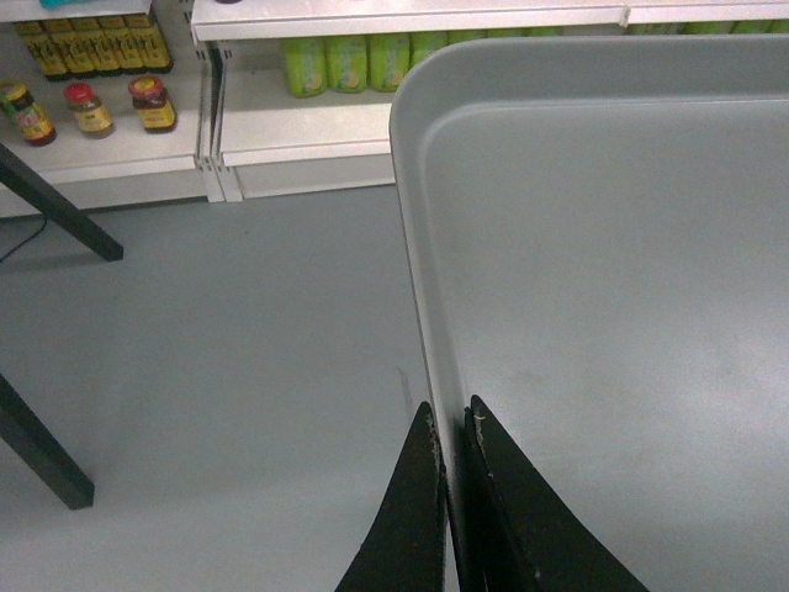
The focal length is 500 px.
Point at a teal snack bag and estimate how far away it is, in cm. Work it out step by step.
Location: (347, 52)
Endpoints: (328, 63), (366, 63)
Apparent span = 366 - 328 = 38 px
Actual span ≈ 9.4 cm
Depth = focal length · actual span / apparent span = 500 · 9.4 / 38 = 123.7 cm
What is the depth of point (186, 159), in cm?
114.2
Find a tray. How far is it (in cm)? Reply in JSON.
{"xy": [593, 185], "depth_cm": 13.8}
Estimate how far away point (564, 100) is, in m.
0.152
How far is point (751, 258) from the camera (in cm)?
12.7
